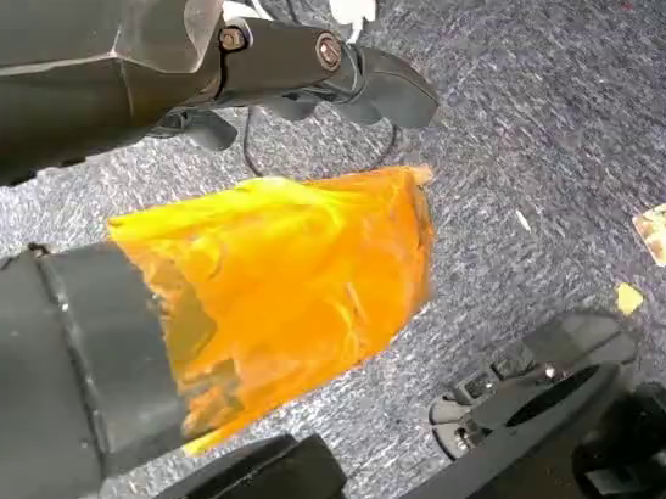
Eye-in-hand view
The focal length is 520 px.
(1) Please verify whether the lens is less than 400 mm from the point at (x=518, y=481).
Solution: yes
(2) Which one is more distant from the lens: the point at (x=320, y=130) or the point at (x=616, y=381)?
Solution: point at (x=320, y=130)
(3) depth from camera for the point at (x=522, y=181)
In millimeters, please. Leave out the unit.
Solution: 594
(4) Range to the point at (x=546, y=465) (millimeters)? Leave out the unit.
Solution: 161
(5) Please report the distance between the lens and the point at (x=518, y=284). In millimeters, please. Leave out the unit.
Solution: 599
